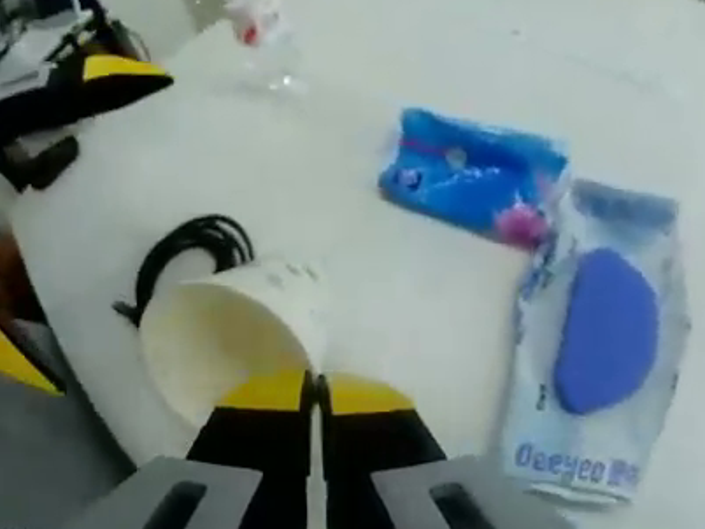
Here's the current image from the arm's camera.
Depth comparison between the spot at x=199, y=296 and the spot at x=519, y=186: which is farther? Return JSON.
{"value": "spot at x=519, y=186"}
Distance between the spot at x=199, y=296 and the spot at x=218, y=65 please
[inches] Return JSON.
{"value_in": 17.8}
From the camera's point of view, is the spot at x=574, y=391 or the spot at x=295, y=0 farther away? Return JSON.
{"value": "spot at x=295, y=0"}
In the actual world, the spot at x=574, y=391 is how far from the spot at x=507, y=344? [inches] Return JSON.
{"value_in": 2.1}
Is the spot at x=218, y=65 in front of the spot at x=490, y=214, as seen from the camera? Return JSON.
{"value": false}
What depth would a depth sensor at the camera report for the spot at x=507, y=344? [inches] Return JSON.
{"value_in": 8.5}
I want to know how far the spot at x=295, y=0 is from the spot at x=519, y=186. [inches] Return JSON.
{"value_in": 21.3}
